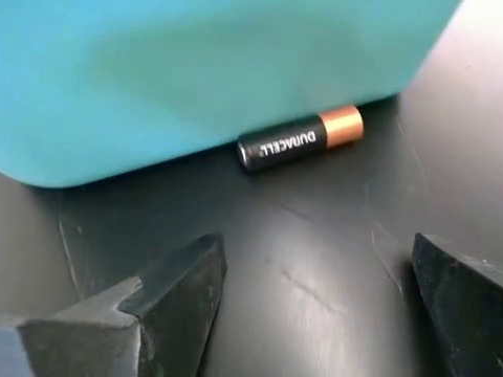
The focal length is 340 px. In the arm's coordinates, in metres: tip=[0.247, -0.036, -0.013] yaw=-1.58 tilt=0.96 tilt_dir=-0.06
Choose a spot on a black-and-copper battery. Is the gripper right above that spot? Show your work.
Black-and-copper battery: at (272, 146)
Spot straight below the gripper: (317, 249)
Gap right in the image ≈ -0.015 m
Gap up in the image ≈ 0.031 m
Image right, in the arm's axes = (cos(yaw), sin(yaw)) = (cos(-1.58), sin(-1.58)) = (-0.009, -1.000)
Image up, in the arm's axes = (-sin(yaw), cos(yaw)) = (1.000, -0.009)
Move = gap right × image right + gap up × image up = -0.015 × (-0.009, -1.000) + 0.031 × (1.000, -0.009) = (0.031, 0.015) m
Goal = tip + move = (0.247, -0.036) + (0.031, 0.015) = (0.278, -0.021) m
Length of the move = √(0.031² + 0.015²) = 0.034 m
Lined up (within 0.02 m)? 0.034 ≥ 0.02, so no
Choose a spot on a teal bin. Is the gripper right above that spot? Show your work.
Teal bin: at (100, 87)
Spot straight below the gripper: (317, 249)
Gap right in the image ≈ -0.059 m
Gap up in the image ≈ 0.020 m
Image right, in the arm's axes = (cos(yaw), sin(yaw)) = (cos(-1.58), sin(-1.58)) = (-0.009, -1.000)
Image up, in the arm's axes = (-sin(yaw), cos(yaw)) = (1.000, -0.009)
Move = gap right × image right + gap up × image up = -0.059 × (-0.009, -1.000) + 0.020 × (1.000, -0.009) = (0.021, 0.059) m
Goal = tip + move = (0.247, -0.036) + (0.021, 0.059) = (0.268, 0.023) m
Length of the move = √(0.021² + 0.059²) = 0.063 m
Lined up (within 0.02 m)? 0.063 ≥ 0.02, so no
